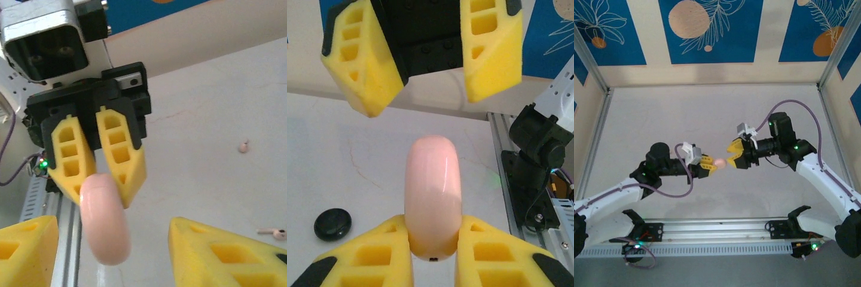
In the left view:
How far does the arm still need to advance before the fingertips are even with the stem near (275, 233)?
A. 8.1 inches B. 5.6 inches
B.
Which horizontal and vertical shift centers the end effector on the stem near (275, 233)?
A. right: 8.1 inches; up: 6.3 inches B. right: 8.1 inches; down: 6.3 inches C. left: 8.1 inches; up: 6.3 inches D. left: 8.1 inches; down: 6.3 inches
B.
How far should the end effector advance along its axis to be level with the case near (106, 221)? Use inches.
0.6 inches
